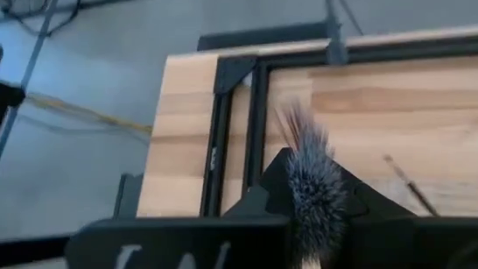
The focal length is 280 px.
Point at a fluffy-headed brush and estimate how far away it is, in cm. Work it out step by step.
Pixel: (312, 171)
Edge pixels: (289, 185), (342, 179)
Apparent span = √((342 - 289)² + (185 - 179)²) = 53 px
True span ≈ 1.5 cm
Depth = focal length · true span / apparent span = 280 · 1.5 / 53 = 7.9 cm
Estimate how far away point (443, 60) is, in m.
0.345
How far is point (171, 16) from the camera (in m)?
1.738
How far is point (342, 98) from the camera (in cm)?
36.7
